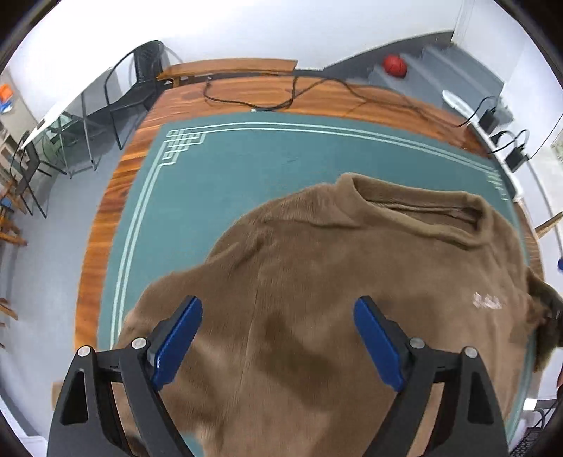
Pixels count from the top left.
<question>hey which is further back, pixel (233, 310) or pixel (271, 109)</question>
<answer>pixel (271, 109)</answer>
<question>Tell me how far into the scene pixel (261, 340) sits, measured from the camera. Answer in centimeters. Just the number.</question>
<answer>17.4</answer>
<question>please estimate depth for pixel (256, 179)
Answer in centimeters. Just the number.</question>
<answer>26.3</answer>
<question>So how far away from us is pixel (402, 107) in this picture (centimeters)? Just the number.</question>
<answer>35.3</answer>
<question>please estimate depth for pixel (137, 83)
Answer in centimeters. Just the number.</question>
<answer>112.8</answer>
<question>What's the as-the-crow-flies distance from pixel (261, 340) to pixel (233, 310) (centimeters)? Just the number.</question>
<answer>3.6</answer>
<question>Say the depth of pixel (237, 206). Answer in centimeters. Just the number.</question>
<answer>24.8</answer>
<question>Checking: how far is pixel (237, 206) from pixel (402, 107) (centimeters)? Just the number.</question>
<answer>42.5</answer>
